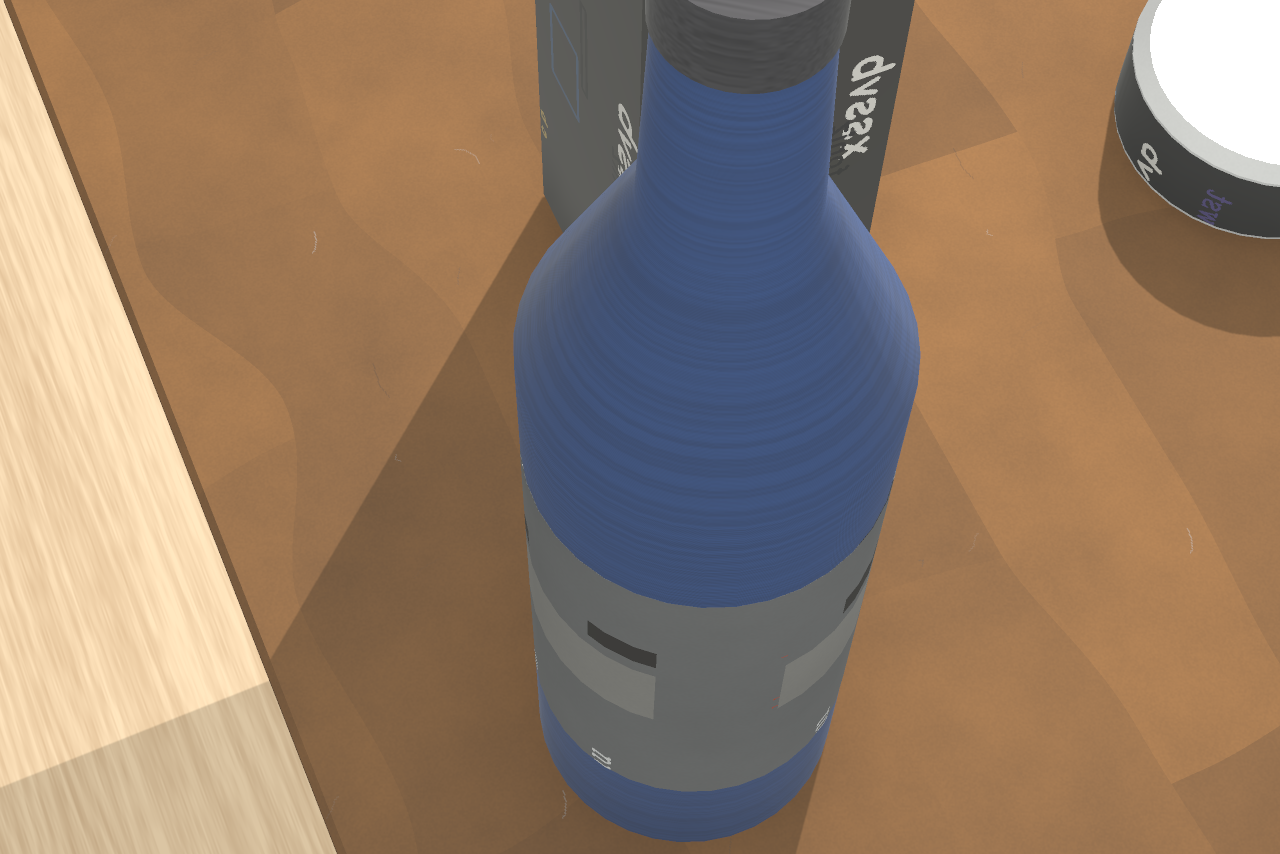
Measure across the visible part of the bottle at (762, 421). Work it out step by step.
True size ≈ 7.2 cm
Endpoints: (518, 421), (908, 421)
Apparent size = 908 - 518 = 390 px
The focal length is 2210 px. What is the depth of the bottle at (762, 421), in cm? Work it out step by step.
Distance from the camera = focal length × true size / apparent size = 2210 × 7.2 / 390 = 40.8 cm
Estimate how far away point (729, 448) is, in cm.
38.4
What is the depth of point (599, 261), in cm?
37.8
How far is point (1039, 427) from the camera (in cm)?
61.6
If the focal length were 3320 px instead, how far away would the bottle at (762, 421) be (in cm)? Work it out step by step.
Distance from the camera = focal length × true size / apparent size = 3320 × 7.2 / 390 = 61.3 cm
